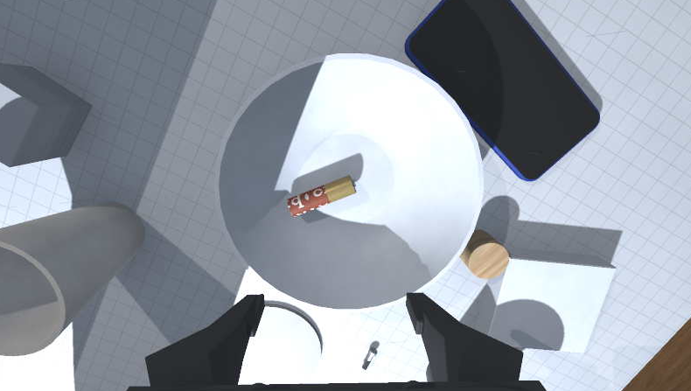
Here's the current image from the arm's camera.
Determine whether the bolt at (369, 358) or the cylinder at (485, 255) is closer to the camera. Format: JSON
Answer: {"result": "cylinder"}
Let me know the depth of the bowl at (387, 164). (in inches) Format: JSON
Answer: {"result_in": 9.5}
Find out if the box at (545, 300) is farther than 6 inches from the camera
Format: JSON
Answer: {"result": true}
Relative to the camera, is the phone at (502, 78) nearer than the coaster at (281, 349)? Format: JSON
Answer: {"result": true}
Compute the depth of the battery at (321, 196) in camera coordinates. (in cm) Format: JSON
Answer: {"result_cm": 23.1}
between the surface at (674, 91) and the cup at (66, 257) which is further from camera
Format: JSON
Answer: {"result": "surface at (674, 91)"}
